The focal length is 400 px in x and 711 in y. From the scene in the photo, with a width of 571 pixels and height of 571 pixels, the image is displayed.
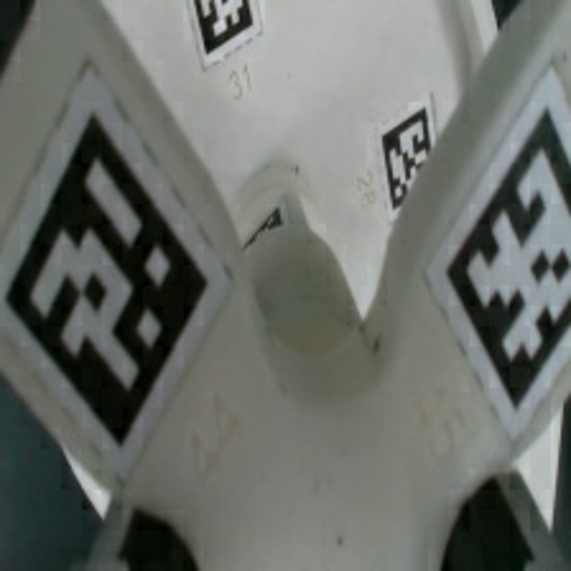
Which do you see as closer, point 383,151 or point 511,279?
point 511,279

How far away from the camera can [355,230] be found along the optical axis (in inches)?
6.66

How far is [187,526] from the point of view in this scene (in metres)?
0.06

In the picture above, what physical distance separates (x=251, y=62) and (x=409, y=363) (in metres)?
0.12

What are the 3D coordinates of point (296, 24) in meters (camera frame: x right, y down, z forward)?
(0.003, -0.059, 0.164)

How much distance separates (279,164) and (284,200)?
0.107 ft

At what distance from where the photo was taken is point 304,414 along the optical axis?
61 millimetres

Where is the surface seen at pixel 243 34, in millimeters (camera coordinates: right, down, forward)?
(-19, -56, 162)

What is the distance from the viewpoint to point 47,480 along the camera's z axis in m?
0.19

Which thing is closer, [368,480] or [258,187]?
[368,480]

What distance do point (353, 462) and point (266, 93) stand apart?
0.12 meters

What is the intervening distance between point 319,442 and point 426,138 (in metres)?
0.14

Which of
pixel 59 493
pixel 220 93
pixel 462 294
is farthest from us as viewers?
pixel 59 493

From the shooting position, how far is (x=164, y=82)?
0.533 ft

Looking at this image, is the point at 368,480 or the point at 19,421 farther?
the point at 19,421

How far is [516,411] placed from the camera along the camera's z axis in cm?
6.3

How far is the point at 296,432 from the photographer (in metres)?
0.06

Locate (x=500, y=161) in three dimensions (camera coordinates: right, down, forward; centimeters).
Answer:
(2.9, -0.9, 5.5)

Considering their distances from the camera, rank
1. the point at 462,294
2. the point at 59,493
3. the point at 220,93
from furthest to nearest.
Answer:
the point at 59,493 > the point at 220,93 > the point at 462,294

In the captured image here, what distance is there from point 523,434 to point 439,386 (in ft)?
0.05

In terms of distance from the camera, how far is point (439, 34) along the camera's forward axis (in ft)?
0.56

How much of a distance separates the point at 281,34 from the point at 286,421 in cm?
12.4

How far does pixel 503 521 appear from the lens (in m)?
0.06
